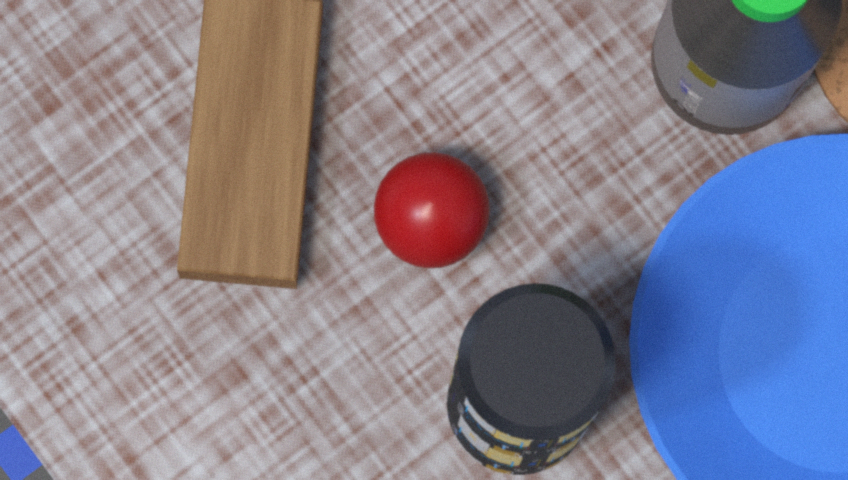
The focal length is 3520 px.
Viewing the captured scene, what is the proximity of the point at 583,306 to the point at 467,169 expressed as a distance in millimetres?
125

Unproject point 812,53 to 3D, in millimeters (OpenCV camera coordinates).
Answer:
(135, -65, 1225)

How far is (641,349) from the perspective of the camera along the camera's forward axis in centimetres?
128.9

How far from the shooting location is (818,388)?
4.287ft

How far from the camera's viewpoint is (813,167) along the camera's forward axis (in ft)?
4.283

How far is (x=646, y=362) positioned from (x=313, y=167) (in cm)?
14.6

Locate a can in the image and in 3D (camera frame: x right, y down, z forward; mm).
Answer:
[529, 378], at (35, 46, 1174)

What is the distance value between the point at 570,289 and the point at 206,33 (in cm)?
16.6

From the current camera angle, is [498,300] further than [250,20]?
No

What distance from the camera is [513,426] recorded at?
1172 mm

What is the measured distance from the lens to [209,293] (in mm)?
1311

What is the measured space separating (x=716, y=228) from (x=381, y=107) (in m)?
0.134

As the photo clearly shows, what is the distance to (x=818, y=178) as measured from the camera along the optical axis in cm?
130.8

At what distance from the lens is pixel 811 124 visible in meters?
1.327

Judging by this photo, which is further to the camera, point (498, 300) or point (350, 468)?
point (350, 468)

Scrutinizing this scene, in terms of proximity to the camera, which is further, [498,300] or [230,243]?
[230,243]

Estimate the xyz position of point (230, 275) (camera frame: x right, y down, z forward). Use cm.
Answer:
(-7.1, 1.3, 129.2)

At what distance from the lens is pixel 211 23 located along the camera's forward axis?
51.33 inches

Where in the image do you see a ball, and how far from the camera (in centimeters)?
[431, 210], 127.5 centimeters
